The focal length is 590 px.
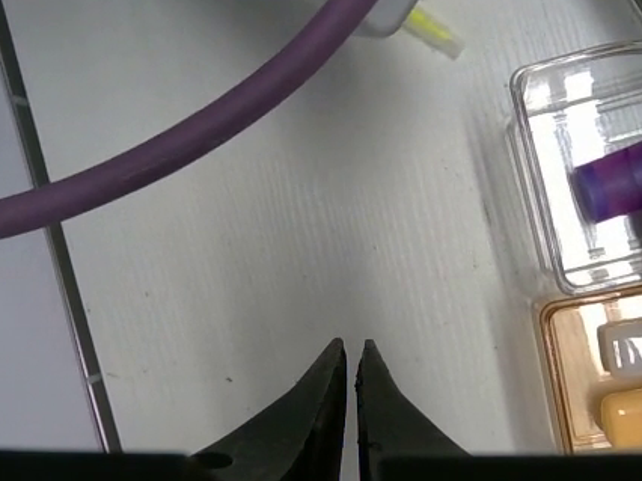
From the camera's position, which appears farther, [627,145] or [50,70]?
[50,70]

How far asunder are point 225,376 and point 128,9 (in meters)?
0.19

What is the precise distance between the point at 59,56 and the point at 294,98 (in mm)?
127

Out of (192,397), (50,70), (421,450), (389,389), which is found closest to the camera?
(421,450)

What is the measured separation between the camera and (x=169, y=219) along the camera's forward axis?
11.88 inches

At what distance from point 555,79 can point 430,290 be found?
0.356 ft

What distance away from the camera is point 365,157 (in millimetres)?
278

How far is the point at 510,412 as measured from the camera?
0.843ft

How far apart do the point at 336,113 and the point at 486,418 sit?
0.516ft

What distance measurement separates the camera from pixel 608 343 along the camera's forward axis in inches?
9.50

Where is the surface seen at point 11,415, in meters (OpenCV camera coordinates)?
(-0.163, 0.093, 0.320)

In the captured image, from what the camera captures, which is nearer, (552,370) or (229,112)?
(229,112)

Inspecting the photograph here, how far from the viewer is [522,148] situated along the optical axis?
0.851 ft

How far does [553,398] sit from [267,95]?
0.20 meters

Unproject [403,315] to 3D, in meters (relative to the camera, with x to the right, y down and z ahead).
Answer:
(0.038, 0.035, 0.271)

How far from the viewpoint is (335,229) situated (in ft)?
0.92

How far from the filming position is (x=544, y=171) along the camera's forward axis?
257mm

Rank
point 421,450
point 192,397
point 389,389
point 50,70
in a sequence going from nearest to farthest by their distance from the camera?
point 421,450
point 389,389
point 192,397
point 50,70

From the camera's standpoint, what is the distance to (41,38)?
32.3 centimetres

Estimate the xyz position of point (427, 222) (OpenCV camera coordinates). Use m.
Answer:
(0.049, -0.008, 0.270)

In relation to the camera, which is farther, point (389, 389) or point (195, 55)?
point (195, 55)

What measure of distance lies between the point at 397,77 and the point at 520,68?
55 mm

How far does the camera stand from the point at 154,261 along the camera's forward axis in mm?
303
